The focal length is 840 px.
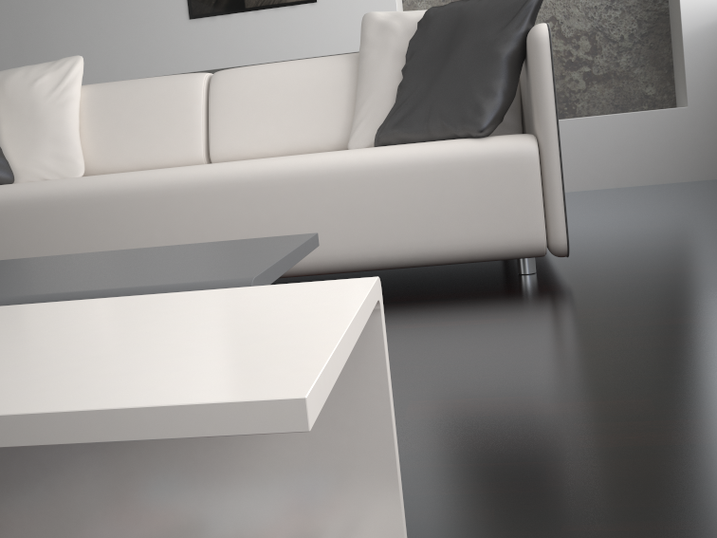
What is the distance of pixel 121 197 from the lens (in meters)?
2.28

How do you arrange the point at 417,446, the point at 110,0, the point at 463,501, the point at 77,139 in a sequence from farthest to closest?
1. the point at 110,0
2. the point at 77,139
3. the point at 417,446
4. the point at 463,501

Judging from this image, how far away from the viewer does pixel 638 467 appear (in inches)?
40.1

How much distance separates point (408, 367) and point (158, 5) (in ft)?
12.3

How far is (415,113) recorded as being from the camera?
2.42 metres

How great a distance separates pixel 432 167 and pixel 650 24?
291 cm

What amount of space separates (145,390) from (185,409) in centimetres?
4

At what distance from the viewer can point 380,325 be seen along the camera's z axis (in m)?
0.65

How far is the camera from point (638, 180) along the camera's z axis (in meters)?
4.37

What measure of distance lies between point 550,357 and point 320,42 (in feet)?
11.1

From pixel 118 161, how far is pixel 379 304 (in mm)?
2393

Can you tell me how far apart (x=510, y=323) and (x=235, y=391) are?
1.43m

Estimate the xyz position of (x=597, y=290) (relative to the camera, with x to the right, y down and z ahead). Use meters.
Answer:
(0.56, 0.05, 1.98)

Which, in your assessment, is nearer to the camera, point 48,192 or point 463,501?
point 463,501

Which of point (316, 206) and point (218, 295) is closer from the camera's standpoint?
point (218, 295)

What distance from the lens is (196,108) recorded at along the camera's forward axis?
284cm

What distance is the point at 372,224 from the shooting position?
220cm

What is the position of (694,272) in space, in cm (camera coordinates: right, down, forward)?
(83, 1, 207)

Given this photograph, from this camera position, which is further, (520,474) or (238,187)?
(238,187)

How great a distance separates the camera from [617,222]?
10.2 ft

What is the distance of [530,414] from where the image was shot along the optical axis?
123 cm

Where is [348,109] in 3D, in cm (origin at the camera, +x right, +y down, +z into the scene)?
(-3, -53, 274)

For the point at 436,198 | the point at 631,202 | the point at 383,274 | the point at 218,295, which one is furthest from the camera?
the point at 631,202
